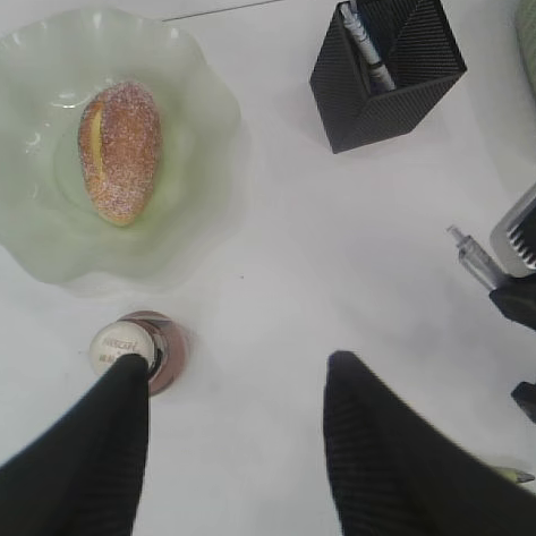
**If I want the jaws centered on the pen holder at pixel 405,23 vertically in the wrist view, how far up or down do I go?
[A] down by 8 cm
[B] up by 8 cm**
[B]

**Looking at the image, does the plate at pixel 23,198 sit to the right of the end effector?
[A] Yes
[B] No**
[B]

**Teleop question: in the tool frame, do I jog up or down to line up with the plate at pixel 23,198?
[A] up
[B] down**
[B]

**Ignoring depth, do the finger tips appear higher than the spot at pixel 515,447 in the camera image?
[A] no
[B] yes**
[B]

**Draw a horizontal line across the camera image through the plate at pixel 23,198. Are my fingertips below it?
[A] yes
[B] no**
[A]

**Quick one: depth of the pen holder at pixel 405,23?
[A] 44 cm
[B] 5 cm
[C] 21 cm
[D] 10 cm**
[A]

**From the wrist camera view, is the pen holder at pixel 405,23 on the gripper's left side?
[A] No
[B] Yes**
[A]

